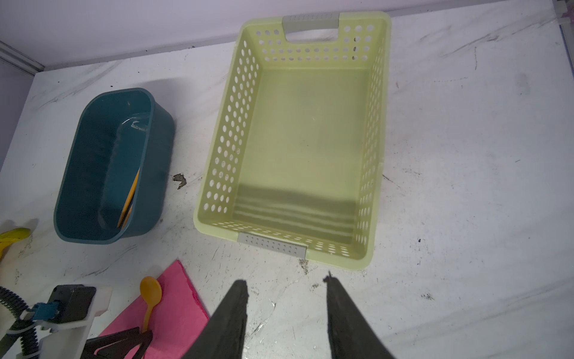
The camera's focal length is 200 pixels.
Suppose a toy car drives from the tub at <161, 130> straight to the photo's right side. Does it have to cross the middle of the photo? yes
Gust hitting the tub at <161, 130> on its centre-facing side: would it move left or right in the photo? left
